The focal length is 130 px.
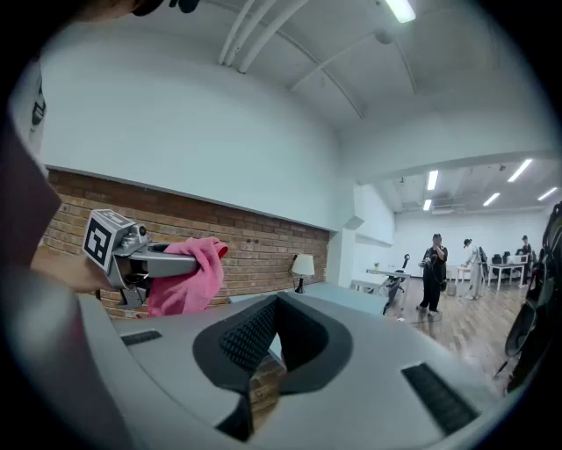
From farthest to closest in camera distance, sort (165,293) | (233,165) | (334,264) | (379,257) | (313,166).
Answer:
(379,257)
(334,264)
(313,166)
(233,165)
(165,293)

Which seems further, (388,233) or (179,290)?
(388,233)

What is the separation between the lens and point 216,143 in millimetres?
730

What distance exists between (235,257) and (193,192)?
20.79 inches

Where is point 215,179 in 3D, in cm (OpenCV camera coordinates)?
(-39.8, -26.9, 73.4)

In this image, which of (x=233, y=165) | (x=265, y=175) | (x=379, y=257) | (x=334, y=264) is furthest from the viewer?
(x=379, y=257)

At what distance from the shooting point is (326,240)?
1634 millimetres

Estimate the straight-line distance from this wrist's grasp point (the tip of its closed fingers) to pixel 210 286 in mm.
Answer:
127

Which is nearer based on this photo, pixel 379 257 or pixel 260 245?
pixel 260 245

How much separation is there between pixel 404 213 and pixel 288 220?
5.326m

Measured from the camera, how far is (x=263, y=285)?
3.455 feet

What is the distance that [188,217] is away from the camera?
0.739m

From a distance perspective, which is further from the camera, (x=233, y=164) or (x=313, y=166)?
(x=313, y=166)

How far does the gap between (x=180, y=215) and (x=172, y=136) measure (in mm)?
485

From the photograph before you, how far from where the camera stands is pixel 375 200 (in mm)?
2800

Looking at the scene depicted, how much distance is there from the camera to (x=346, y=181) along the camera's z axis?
1584 millimetres

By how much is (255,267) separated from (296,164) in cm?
97.8

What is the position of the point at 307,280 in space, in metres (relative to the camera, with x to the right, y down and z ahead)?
(0.298, 0.633, 1.389)

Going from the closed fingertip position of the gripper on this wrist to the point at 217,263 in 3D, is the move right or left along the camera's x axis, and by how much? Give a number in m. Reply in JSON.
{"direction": "left", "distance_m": 0.092}

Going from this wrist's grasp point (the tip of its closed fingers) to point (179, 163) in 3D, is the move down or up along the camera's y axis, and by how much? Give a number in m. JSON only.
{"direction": "up", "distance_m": 0.398}

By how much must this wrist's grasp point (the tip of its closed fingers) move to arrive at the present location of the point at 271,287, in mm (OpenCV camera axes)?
(-75, 512, 993)

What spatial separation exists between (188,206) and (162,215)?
0.168 meters

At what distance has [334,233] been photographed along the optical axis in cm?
163.3

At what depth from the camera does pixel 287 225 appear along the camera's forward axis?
1.245 m

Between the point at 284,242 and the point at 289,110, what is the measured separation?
4.552 ft

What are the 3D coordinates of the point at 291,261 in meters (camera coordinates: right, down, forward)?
(0.106, 0.366, 1.256)

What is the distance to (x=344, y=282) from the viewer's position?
5.013ft
